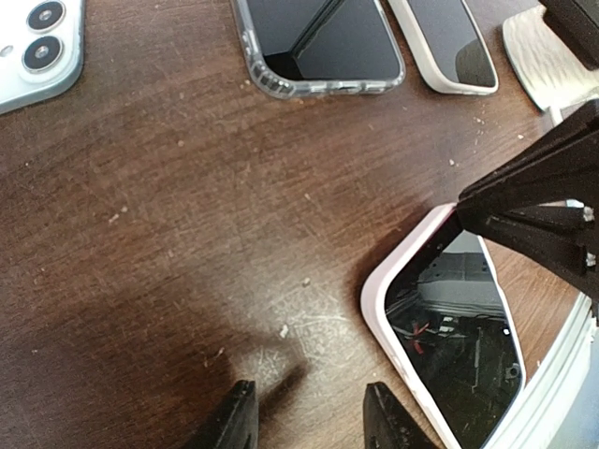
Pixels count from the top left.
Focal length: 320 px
How do I reposition the tool tip sideways and up or down so it's aimed at the phone case at pixel (x=277, y=86)?
Answer:
left: 1.3 centimetres, then up: 9.2 centimetres
Camera view: the white phone at pixel (x=442, y=32) left or right of the gripper?
Answer:
right
Using the camera on my hand, how far up or down is the white phone at pixel (x=442, y=32) from where I point?
Answer:
up: 13.4 centimetres
